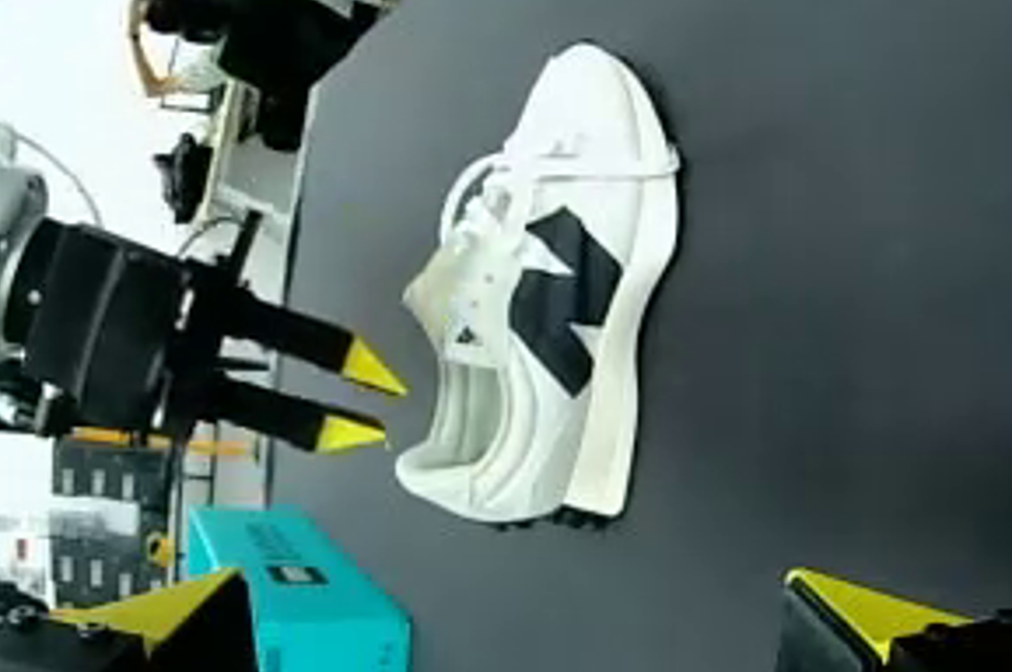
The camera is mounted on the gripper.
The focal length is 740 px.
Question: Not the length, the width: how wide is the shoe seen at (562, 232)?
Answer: 12.0 cm

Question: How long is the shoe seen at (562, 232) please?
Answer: 27.9 cm

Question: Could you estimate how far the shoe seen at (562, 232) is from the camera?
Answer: 40.0 cm

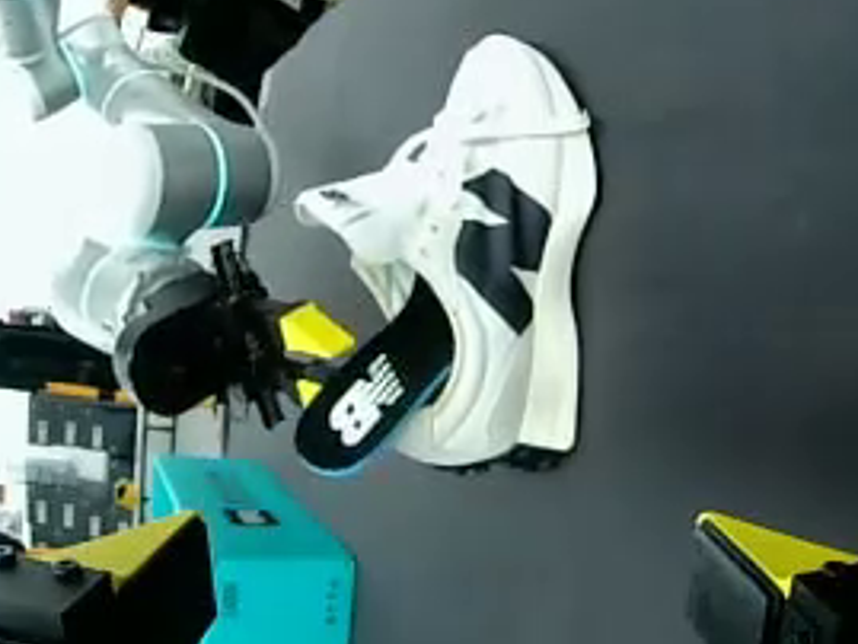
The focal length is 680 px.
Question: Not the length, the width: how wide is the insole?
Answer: 4.8 cm

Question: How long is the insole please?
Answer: 11.6 cm

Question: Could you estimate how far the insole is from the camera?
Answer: 37.9 cm

